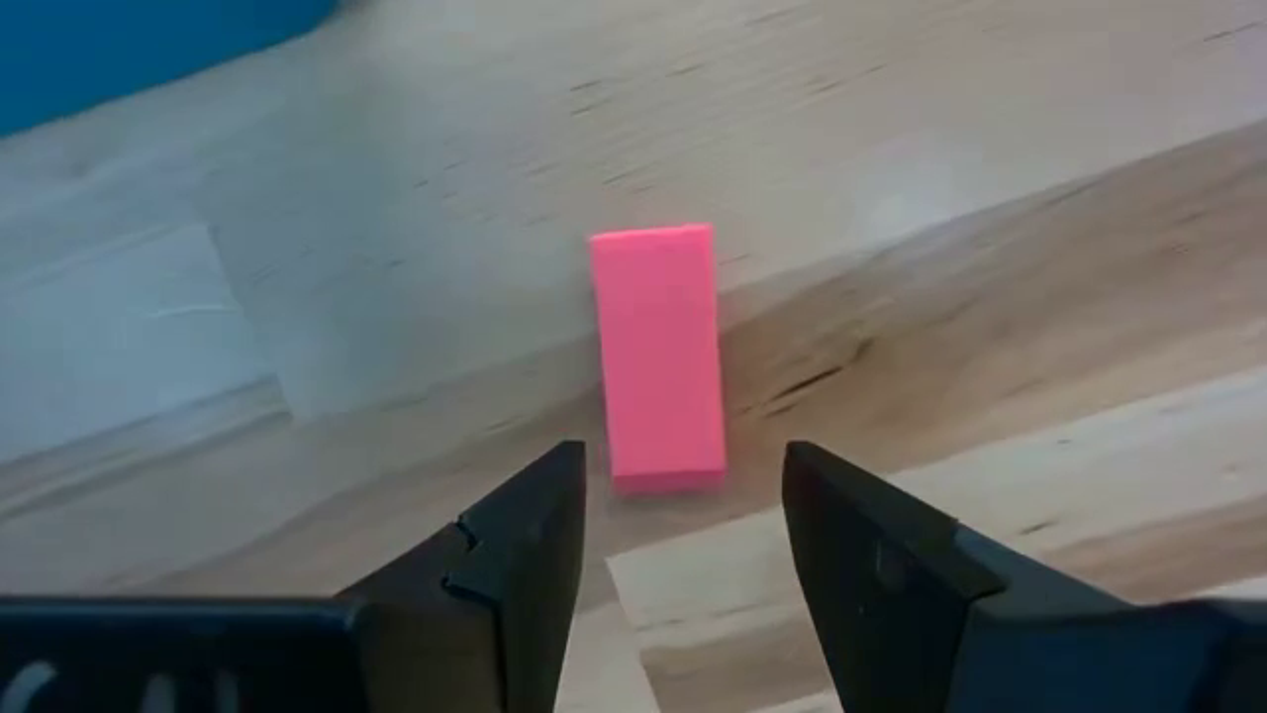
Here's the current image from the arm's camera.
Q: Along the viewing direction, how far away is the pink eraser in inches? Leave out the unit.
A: 4.6
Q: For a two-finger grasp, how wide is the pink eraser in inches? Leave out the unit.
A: 0.9
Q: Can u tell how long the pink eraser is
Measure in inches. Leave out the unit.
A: 2.0
